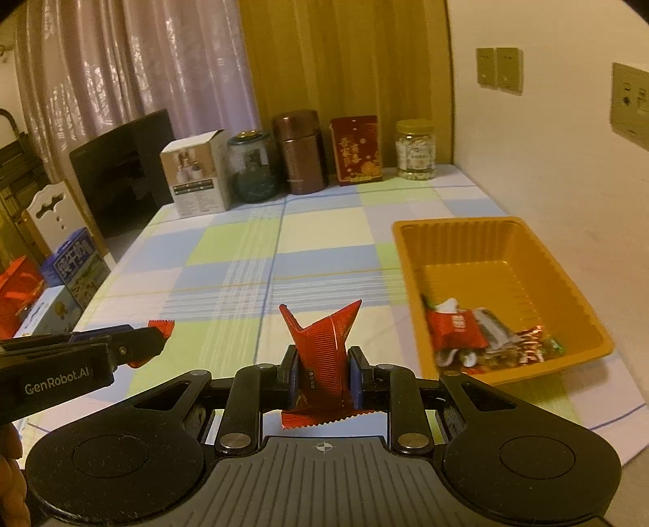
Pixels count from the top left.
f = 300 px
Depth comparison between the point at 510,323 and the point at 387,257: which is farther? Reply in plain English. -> The point at 387,257 is more distant.
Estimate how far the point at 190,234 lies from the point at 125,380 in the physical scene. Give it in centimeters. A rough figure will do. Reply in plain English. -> My estimate is 38 cm.
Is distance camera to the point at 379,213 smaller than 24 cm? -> no
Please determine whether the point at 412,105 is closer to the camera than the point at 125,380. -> no
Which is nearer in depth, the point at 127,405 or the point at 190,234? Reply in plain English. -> The point at 127,405 is closer to the camera.
